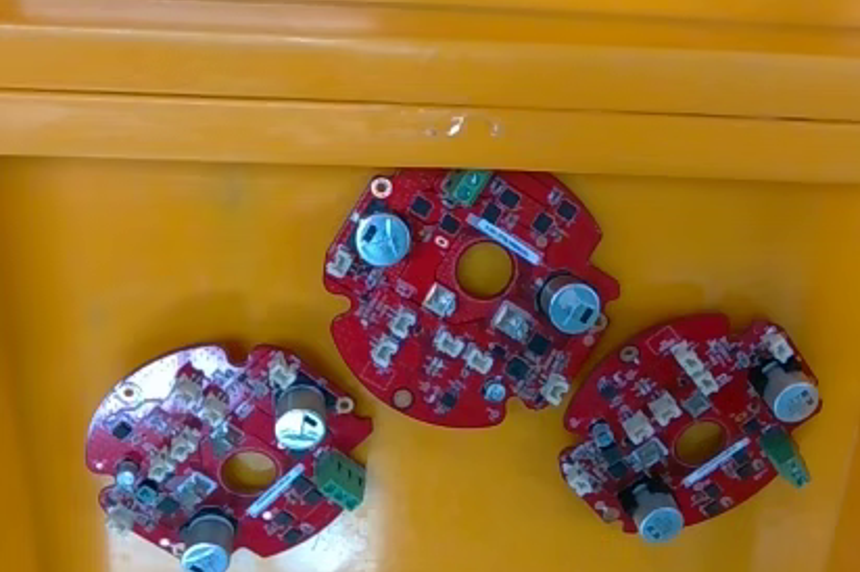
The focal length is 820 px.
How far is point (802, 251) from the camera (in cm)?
27.8
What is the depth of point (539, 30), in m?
0.219
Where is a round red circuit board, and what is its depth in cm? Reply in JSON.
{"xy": [412, 332], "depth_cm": 26.3}
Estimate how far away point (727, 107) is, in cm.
19.5
